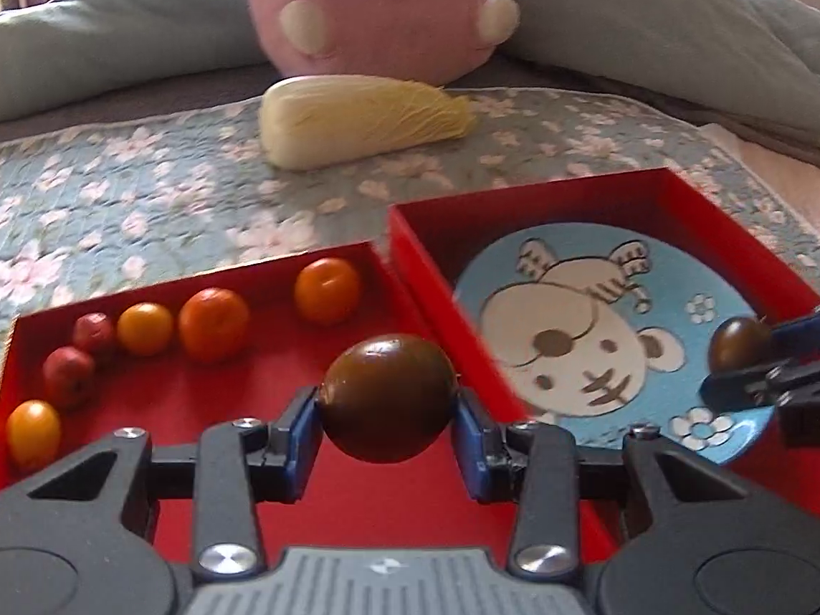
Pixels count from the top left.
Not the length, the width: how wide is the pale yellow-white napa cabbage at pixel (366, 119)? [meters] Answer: My estimate is 0.075 m.
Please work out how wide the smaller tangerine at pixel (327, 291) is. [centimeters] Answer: roughly 4.1 cm
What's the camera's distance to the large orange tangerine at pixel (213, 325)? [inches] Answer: Close to 11.1 in.
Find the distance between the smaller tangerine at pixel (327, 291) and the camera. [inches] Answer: 12.1 in, roughly.
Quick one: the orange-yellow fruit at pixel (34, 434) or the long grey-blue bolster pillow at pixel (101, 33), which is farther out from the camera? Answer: The long grey-blue bolster pillow is more distant.
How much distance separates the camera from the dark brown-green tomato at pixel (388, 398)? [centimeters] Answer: Roughly 13.5 cm.
